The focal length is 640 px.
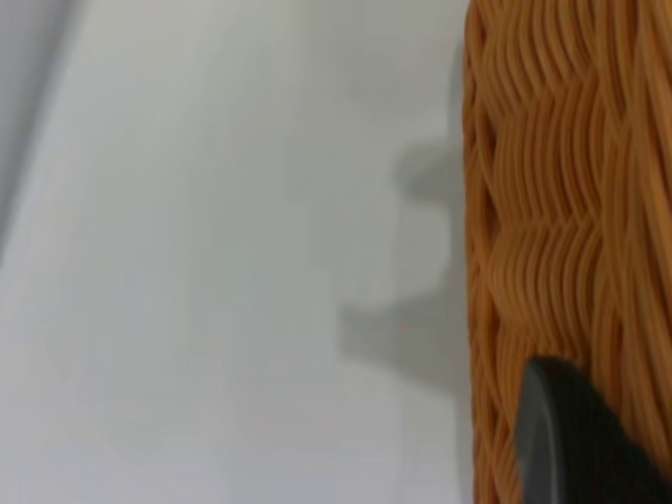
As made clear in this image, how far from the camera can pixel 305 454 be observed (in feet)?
1.03

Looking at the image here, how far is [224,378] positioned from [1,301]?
0.433 feet

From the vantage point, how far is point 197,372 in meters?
0.32

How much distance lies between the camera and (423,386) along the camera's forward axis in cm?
29.9

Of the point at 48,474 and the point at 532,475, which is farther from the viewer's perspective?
the point at 48,474

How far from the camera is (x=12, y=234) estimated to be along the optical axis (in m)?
0.34

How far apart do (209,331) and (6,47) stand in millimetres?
169

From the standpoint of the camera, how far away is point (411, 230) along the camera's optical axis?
293mm

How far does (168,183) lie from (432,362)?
155 millimetres

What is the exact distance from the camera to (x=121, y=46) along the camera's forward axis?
1.041 feet

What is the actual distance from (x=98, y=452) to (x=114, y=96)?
18.5cm

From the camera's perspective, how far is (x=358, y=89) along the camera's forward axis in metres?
0.29

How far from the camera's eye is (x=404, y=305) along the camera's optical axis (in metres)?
0.30

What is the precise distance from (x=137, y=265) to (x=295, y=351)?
9.2cm

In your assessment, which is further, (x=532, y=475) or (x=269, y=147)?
(x=269, y=147)

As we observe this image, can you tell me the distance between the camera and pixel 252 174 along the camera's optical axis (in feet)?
1.01

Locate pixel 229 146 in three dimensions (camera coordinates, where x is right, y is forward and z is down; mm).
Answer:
(-55, 309, -55)

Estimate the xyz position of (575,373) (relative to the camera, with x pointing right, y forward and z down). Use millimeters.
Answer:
(42, 118, 21)

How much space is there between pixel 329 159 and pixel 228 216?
57 mm

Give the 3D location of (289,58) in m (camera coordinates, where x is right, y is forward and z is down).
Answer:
(-0.025, 0.299, -0.093)

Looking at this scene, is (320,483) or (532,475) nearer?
(532,475)
